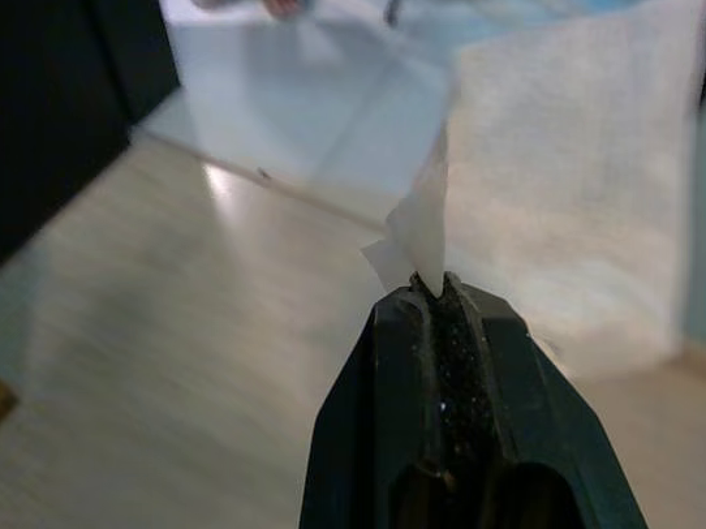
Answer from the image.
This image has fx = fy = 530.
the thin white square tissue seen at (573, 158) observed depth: 11.4 cm
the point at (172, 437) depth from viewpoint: 81.1 cm
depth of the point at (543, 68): 10.9 cm
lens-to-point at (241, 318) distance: 84.6 cm
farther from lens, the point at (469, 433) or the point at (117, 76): The point at (117, 76)
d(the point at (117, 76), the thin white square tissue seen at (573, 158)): 96.6 cm
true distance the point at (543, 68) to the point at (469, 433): 8.2 cm
